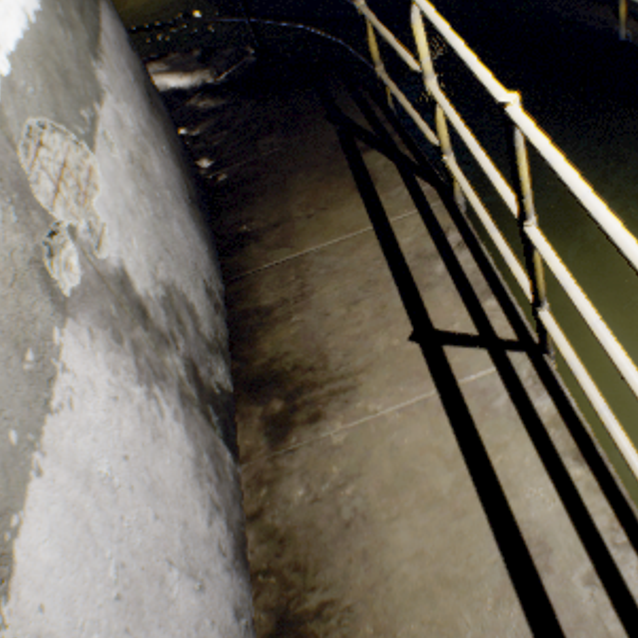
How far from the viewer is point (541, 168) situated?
5.24 m

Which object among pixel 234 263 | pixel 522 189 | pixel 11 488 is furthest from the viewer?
pixel 234 263

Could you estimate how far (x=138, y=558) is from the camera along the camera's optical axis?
188cm

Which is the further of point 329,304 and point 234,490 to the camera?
point 329,304

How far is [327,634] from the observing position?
242 cm

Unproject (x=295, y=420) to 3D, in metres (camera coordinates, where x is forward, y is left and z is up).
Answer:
(3.08, 0.08, -0.44)

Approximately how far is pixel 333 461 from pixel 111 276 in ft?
3.83

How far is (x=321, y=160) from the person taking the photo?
448cm

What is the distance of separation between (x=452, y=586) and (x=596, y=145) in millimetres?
4118

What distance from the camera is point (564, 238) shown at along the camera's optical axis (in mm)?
4637

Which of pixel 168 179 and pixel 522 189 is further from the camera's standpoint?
pixel 168 179

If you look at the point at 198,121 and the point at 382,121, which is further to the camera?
the point at 198,121

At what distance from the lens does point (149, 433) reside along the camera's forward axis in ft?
7.26

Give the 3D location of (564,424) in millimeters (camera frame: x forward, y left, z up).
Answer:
(2598, -977, -417)

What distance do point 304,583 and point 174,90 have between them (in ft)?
15.2

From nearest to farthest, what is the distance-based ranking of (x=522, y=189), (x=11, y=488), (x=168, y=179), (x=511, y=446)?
1. (x=11, y=488)
2. (x=522, y=189)
3. (x=511, y=446)
4. (x=168, y=179)

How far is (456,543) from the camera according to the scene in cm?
245

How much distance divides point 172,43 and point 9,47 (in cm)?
821

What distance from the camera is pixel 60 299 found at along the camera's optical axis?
1.92 meters

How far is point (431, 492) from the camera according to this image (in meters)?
2.62

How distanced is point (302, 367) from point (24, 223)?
1.66 m

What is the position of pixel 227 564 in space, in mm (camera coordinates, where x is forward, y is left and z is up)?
(2481, 290, -833)

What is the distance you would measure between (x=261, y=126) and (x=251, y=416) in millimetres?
2642
